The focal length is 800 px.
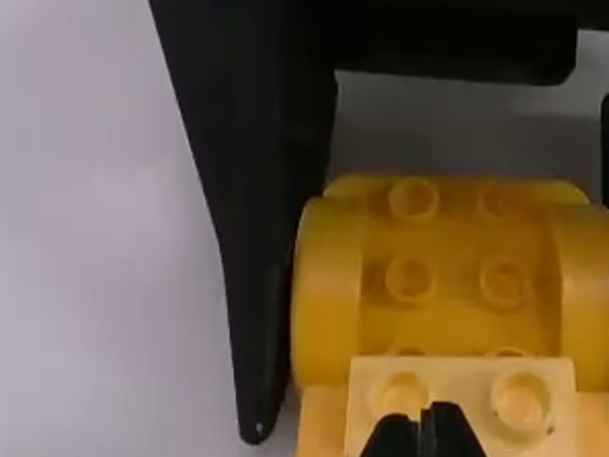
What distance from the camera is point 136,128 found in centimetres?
19.0

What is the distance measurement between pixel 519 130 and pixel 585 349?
0.233 ft

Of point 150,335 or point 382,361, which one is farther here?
point 150,335

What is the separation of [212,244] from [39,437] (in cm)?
4.8

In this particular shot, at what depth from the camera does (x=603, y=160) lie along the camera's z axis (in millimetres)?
162

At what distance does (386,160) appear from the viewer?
0.180m

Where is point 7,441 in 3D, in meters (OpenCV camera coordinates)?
(-0.053, 0.038, 0.157)

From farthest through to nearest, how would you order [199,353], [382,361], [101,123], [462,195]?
[101,123]
[199,353]
[462,195]
[382,361]

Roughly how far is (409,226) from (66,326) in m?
0.075

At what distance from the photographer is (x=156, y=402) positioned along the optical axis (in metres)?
0.158

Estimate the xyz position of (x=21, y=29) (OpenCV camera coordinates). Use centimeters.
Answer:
(-7.0, -5.0, 20.8)

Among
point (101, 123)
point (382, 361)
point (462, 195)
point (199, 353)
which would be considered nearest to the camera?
point (382, 361)

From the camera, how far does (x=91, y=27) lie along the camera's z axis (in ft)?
0.678

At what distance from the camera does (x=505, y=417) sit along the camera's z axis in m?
0.106

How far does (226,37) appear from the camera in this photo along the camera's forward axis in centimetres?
11.7

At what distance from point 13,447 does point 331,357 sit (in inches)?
2.62

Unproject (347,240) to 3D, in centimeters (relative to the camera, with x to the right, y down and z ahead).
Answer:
(0.7, 0.2, 12.9)

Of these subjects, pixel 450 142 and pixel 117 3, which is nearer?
pixel 450 142

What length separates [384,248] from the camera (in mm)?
133

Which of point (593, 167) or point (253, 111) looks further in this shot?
point (593, 167)

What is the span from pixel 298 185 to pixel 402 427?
5.9 cm

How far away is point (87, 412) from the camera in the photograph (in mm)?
158

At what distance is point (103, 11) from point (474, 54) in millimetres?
103
